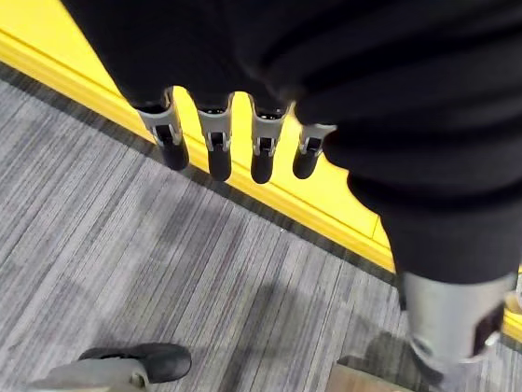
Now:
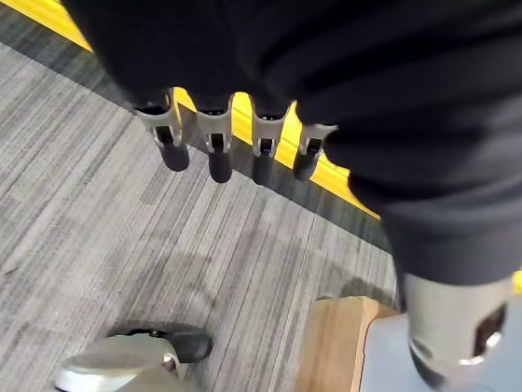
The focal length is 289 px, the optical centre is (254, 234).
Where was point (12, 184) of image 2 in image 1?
[13, 247]
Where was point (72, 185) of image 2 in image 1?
[77, 244]
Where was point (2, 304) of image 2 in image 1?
[6, 382]
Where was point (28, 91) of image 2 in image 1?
[28, 135]
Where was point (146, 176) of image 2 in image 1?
[157, 229]
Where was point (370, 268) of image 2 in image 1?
[401, 320]
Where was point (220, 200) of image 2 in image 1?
[237, 250]
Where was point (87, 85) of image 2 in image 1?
[93, 124]
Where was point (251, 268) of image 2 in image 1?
[268, 327]
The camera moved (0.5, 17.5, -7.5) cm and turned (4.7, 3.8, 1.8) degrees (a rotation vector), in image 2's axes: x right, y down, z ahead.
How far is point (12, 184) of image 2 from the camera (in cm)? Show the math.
Match in image 1: (13, 247)
Lens distortion: small
Corrected for the turn = (13, 247) rotated by (-4.7, -3.8, -1.8) degrees = (-23, 281)
Shift in y = 281 - 184 = 97 px
Pixels from centre = 281 - 234 = 47 px
Depth = (focal length * move down - pixels from centre * move ahead) / shift = (289 * 17.5 - 47 * (-7.5)) / 97 = (5057.5 - (-352.5)) / 97 = 5410 / 97 = 55.8 cm
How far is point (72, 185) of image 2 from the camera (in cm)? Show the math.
Match in image 1: (77, 244)
Lens distortion: small
Corrected for the turn = (77, 244) rotated by (-4.7, -3.8, -1.8) degrees = (49, 275)
Shift in y = 275 - 185 = 90 px
Pixels from centre = 275 - 234 = 41 px
Depth = (focal length * move down - pixels from centre * move ahead) / shift = (289 * 17.5 - 41 * (-7.5)) / 90 = (5057.5 - (-307.5)) / 90 = 5365 / 90 = 59.6 cm
